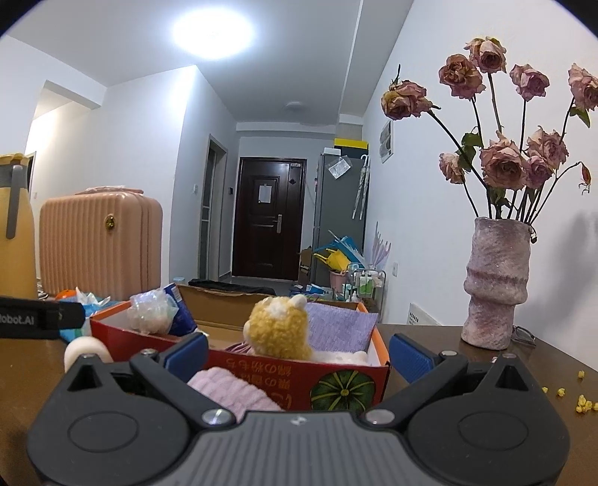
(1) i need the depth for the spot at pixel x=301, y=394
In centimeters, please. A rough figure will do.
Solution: 23
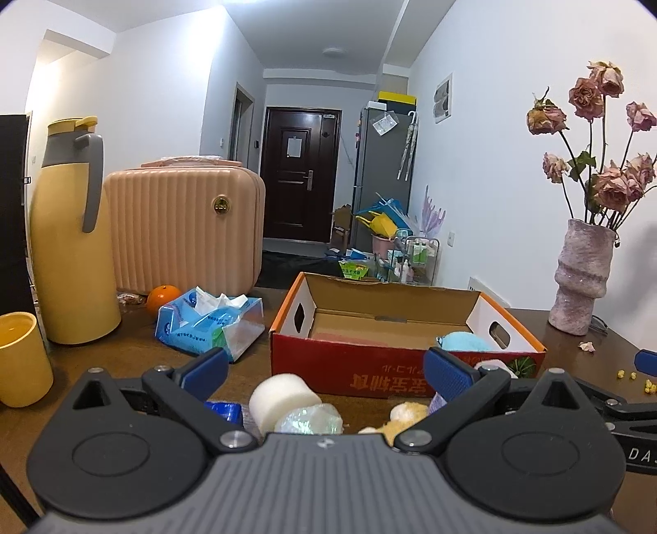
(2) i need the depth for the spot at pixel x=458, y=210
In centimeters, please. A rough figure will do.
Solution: 173
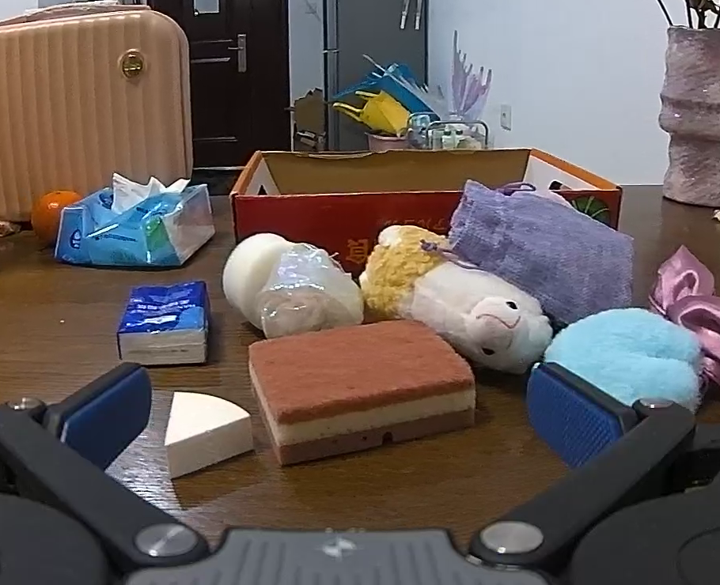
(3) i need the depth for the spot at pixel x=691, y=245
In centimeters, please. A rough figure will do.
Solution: 55
